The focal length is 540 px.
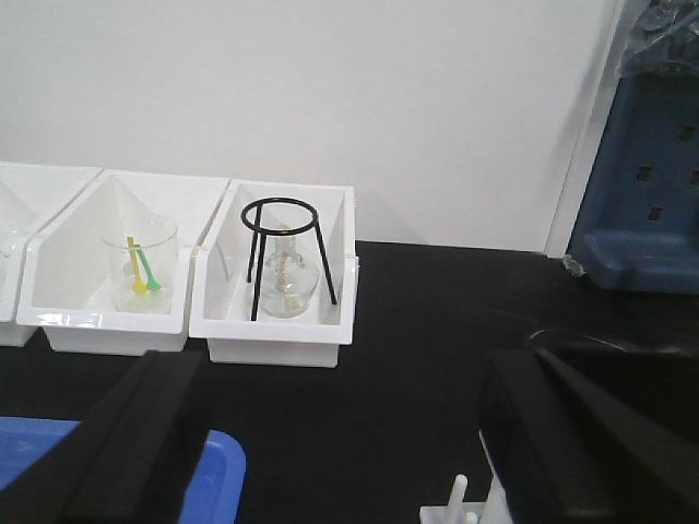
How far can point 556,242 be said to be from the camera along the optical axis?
0.778 metres

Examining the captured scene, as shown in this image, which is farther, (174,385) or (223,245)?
(223,245)

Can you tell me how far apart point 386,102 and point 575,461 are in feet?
2.125

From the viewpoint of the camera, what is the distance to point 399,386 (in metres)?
0.541

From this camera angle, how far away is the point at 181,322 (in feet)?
1.659

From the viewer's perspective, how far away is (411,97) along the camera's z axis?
686mm

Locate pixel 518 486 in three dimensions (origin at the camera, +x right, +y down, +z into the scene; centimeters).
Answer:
(2.7, 3.9, 8.8)

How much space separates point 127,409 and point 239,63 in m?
0.640

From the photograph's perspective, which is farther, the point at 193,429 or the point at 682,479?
the point at 193,429

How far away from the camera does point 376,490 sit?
17.35 inches

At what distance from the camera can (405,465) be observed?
46.3 cm

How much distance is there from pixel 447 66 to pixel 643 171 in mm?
289

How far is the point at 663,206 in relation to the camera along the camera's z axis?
2.390 ft

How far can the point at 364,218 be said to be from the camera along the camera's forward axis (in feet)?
2.542

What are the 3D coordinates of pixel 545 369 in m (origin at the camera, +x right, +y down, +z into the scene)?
(0.035, 0.022, 0.097)

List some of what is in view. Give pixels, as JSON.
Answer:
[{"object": "white rack", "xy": [464, 504]}]

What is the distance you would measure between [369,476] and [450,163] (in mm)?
428
